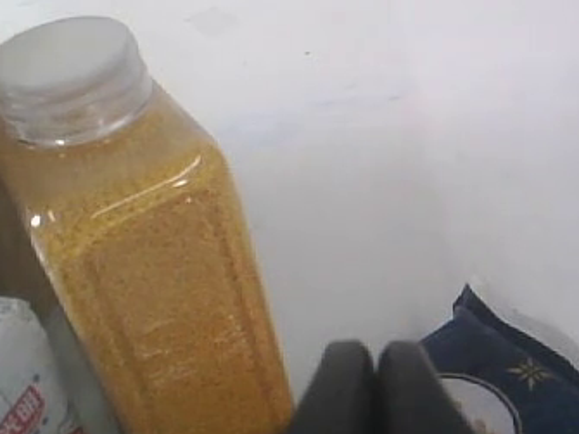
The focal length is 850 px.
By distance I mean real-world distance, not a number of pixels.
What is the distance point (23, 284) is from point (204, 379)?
0.128 metres

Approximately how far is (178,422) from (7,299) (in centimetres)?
6.2

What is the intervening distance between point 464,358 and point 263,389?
2.77 inches

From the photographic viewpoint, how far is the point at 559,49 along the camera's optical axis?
0.488 m

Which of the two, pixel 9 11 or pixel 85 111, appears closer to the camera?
pixel 85 111

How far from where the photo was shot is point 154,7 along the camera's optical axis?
2.085 ft

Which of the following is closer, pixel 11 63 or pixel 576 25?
pixel 11 63

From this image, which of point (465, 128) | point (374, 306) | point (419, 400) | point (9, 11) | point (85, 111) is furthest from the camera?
point (9, 11)

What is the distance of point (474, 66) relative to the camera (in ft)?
1.603

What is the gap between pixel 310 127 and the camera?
468mm

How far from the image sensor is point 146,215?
8.81 inches

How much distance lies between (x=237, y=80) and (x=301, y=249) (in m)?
0.173

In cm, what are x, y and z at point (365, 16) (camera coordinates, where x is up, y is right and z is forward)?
(13.5, 5.1, 56.5)

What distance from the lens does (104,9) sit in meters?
0.649

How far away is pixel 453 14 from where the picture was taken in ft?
1.793

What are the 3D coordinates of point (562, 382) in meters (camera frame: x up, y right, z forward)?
(-0.053, 0.088, 0.271)

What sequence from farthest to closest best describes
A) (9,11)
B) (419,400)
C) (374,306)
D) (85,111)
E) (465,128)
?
(9,11) → (465,128) → (374,306) → (85,111) → (419,400)

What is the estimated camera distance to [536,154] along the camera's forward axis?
1.348 feet

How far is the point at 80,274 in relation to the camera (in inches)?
8.79

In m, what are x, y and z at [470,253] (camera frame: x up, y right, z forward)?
(-0.016, 0.078, 0.364)

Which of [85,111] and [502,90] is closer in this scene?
[85,111]

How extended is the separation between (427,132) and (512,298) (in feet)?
0.432

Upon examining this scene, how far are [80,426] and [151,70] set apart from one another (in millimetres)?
334
